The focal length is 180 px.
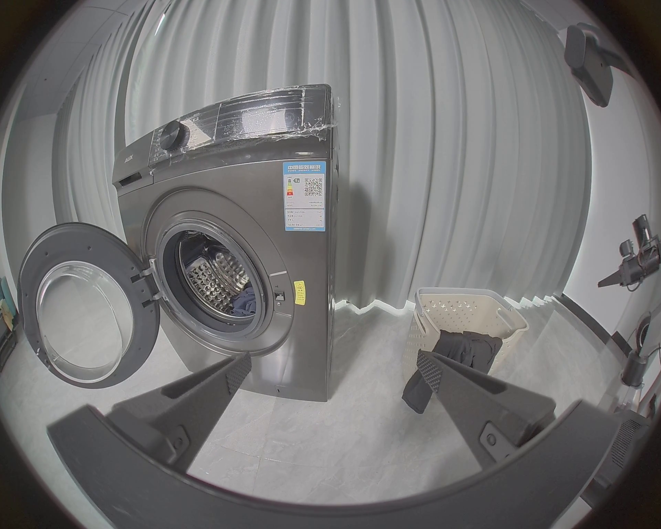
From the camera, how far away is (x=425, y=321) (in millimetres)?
477

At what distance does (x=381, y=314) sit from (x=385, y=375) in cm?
40.2

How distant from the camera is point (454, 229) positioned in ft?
2.871

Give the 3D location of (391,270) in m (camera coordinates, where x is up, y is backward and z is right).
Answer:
(-0.031, -0.980, 0.340)

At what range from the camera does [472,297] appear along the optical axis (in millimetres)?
592

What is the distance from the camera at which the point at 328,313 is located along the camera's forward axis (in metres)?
0.363

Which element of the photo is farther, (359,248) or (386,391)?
(359,248)

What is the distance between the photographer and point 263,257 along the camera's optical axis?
0.327 m

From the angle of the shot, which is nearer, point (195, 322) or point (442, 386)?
point (442, 386)

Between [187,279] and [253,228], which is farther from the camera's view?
[187,279]

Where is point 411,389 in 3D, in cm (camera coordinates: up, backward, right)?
(-37.5, -44.2, 24.2)

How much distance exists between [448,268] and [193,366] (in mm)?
1364

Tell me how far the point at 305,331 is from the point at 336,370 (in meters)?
0.417

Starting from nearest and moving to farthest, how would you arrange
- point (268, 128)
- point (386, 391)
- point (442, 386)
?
point (442, 386) < point (268, 128) < point (386, 391)

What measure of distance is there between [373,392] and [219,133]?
0.850 meters

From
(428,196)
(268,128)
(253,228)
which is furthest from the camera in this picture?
(428,196)

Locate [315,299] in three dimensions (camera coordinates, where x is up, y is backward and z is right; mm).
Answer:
(-67, -344, -28)

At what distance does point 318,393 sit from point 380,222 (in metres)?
0.769

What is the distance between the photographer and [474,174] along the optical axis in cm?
71.6

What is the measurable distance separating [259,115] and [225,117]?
0.064 metres

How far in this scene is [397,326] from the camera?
2.974 feet

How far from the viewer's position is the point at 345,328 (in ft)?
2.972

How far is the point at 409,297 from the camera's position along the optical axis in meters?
1.059
